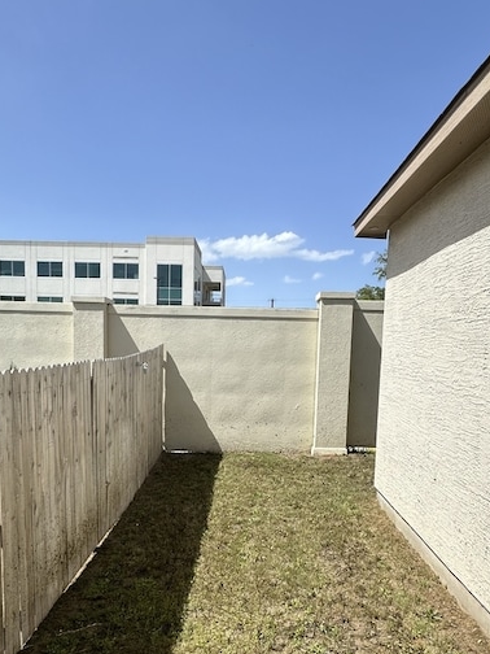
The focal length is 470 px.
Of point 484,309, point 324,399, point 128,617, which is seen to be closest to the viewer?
point 128,617

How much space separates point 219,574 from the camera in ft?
11.9

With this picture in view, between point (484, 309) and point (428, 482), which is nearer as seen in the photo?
point (484, 309)

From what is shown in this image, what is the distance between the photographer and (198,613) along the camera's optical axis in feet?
9.98

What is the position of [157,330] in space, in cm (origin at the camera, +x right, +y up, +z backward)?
(-154, -11, -821)

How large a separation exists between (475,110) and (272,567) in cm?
371

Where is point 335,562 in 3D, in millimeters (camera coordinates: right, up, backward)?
(808, -2122, -3946)

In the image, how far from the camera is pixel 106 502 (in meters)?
4.36

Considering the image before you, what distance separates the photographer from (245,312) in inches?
326

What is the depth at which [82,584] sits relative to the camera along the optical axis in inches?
135

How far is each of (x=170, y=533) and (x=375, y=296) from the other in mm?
33073

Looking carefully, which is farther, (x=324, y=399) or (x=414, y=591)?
(x=324, y=399)

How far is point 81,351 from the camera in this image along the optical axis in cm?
797

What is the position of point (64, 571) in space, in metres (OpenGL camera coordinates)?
(-1.37, -1.85, -3.25)

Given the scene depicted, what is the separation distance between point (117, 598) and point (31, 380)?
177 cm

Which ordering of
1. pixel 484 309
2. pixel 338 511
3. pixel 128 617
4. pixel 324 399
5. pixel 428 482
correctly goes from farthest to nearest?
pixel 324 399 → pixel 338 511 → pixel 428 482 → pixel 484 309 → pixel 128 617

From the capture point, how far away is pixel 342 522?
4930mm

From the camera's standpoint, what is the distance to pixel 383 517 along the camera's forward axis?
17.2 ft

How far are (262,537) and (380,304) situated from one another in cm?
526

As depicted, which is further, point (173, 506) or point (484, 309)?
point (173, 506)

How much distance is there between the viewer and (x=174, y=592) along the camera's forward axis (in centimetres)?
331

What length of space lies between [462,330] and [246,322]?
4.81m

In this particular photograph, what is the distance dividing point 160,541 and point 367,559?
1971 millimetres
